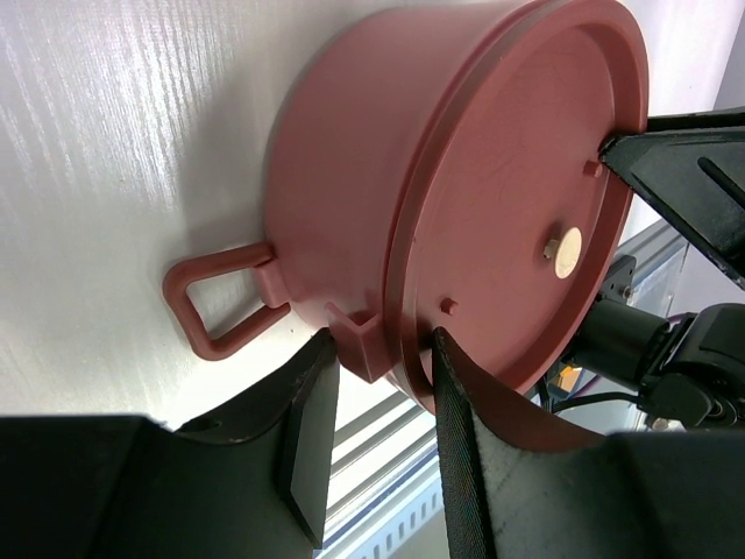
### how far is the red loop handle off the gripper centerline, left or right? Measure in metres. Count right as positive.
-0.058

### Tell me the along-axis distance from the gripper's tips to the red loop handle. Measure in metres.
0.013

### Which way is the maroon disc lid from the fingertips, left or right, and how far? Measure in metres. Positive means right.
0.045

